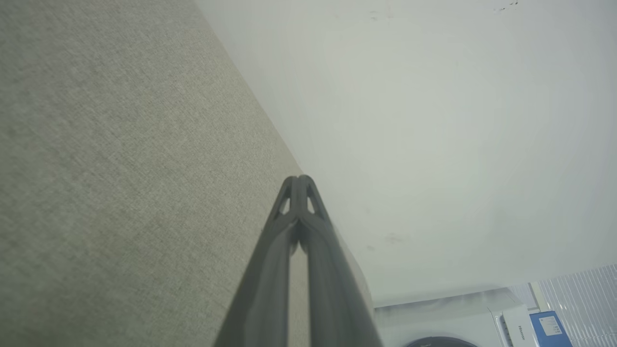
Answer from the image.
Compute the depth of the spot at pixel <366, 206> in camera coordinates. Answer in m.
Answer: about 0.783 m
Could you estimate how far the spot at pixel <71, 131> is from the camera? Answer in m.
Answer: about 0.133 m
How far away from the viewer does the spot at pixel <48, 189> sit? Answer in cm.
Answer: about 11.6 cm
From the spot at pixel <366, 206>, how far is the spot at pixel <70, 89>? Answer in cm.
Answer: about 75.2 cm
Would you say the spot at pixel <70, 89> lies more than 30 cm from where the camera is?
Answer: no
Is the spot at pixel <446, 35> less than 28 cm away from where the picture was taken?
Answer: no
